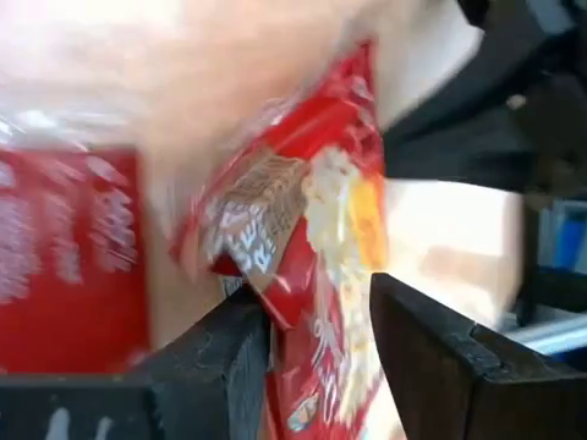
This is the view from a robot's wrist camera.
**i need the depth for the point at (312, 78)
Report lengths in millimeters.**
139 mm.

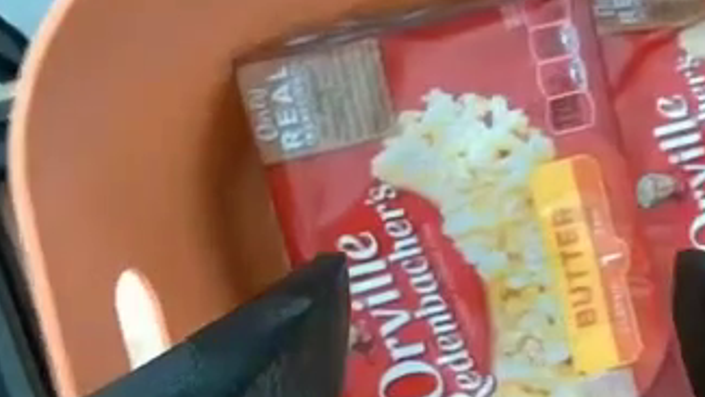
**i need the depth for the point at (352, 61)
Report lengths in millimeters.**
192 mm.

